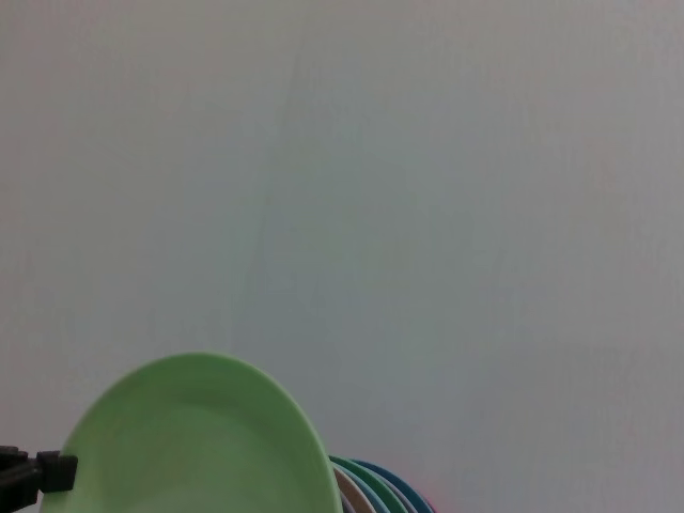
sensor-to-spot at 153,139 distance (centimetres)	77.4
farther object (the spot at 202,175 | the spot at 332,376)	spot at 202,175
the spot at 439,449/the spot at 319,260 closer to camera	spot at 439,449
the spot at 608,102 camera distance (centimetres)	60.2
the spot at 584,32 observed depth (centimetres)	63.0
